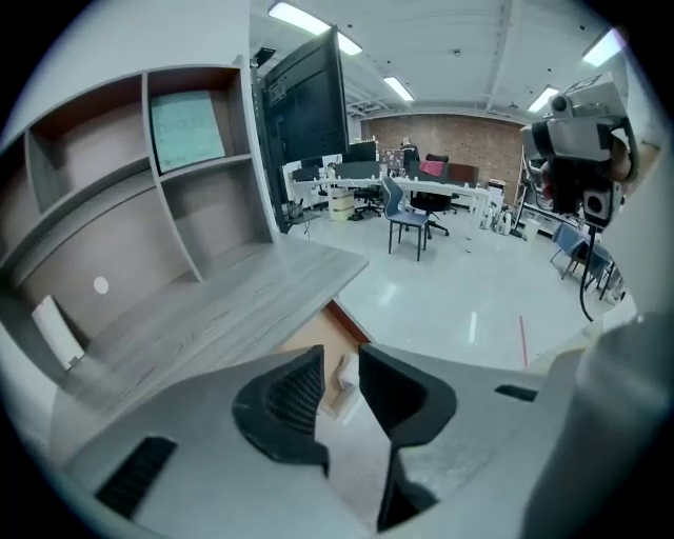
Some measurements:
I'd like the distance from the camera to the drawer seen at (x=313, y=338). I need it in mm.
374 millimetres

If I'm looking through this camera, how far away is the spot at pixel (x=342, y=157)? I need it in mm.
2075 millimetres

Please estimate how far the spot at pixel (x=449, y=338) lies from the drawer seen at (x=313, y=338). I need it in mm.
1011 millimetres

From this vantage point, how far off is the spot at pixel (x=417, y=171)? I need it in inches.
59.6 inches

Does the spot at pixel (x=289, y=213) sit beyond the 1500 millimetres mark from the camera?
No

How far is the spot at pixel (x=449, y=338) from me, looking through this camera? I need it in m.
0.887 metres

